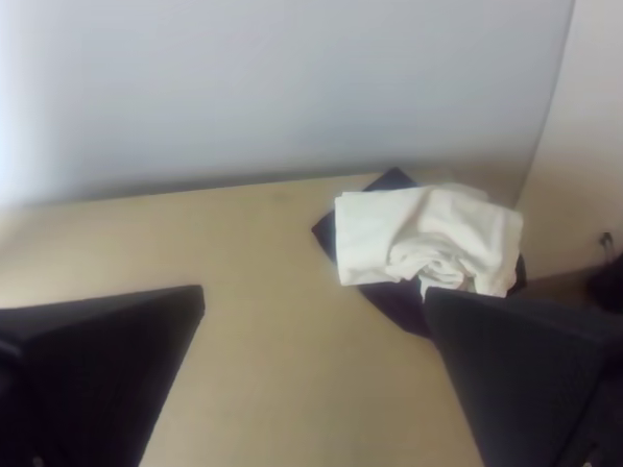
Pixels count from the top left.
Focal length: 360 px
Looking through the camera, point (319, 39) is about 55.2 cm away.
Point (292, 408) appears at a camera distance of 39.2 cm.
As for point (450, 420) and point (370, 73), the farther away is point (370, 73).
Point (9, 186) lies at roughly 75.1 cm from the camera.
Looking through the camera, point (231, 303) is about 49.0 cm away.
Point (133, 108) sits 62.9 cm from the camera.
